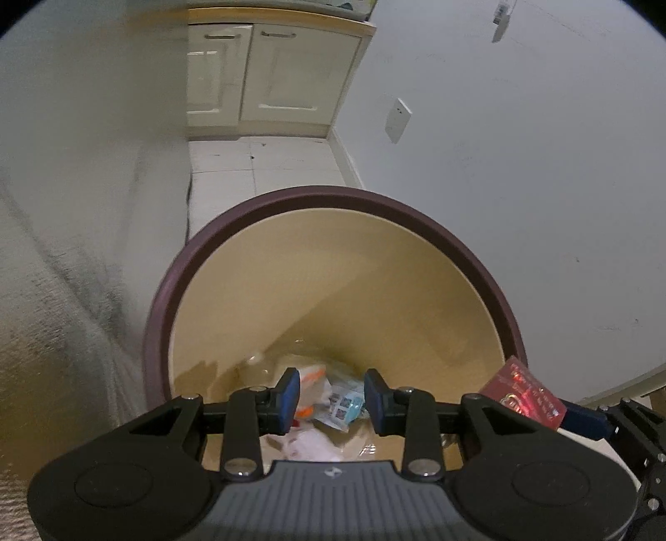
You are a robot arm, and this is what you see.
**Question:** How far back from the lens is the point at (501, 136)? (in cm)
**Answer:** ~42.2 centimeters.

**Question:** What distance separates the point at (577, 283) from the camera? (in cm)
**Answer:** ~34.3 centimeters.

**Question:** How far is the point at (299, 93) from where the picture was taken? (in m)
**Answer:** ~0.876 meters.

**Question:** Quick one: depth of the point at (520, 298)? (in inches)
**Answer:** ~17.7 inches.

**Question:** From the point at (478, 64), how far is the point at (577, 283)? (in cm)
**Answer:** ~43.6 centimeters.

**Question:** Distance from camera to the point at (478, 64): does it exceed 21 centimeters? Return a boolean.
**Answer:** True

